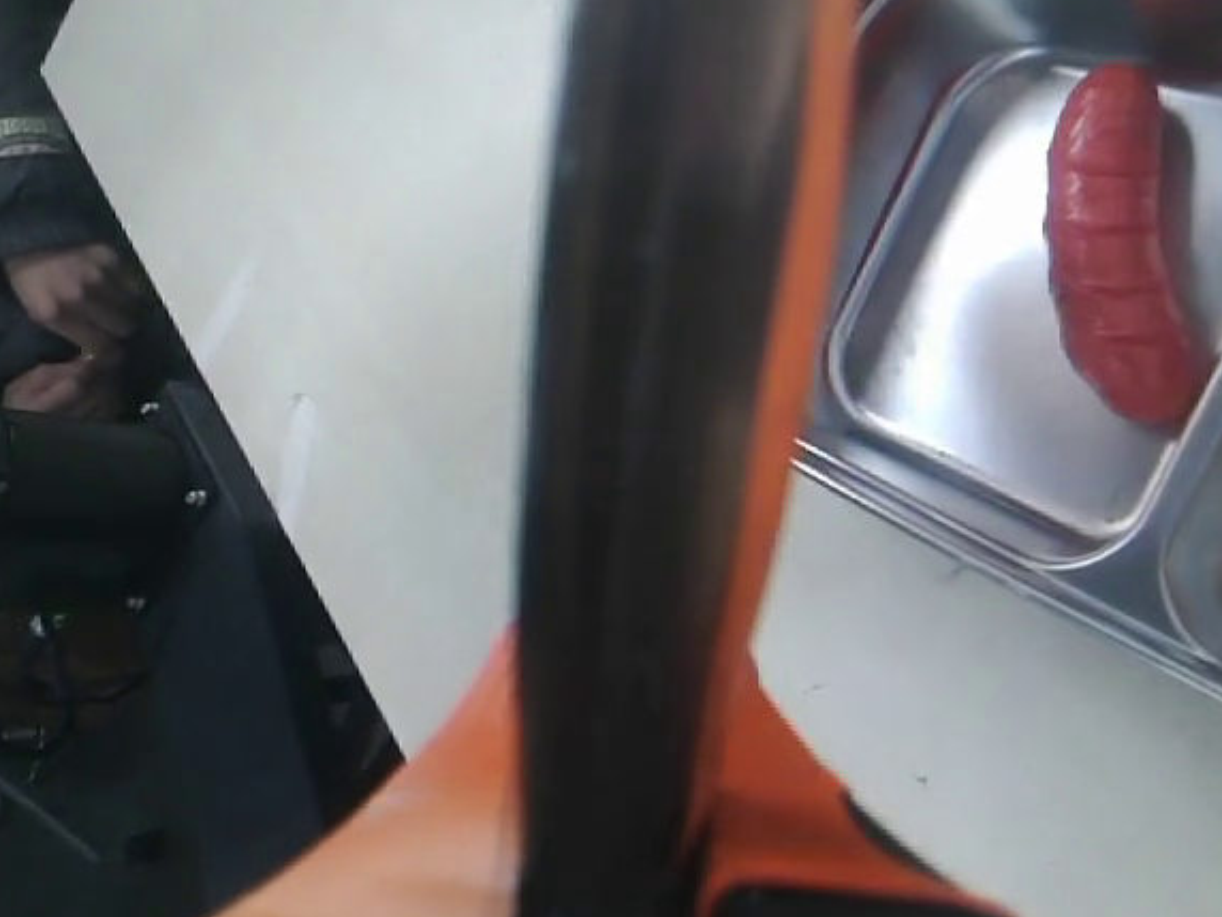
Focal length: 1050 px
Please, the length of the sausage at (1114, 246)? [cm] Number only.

9.4

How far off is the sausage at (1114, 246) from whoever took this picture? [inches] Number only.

10.6

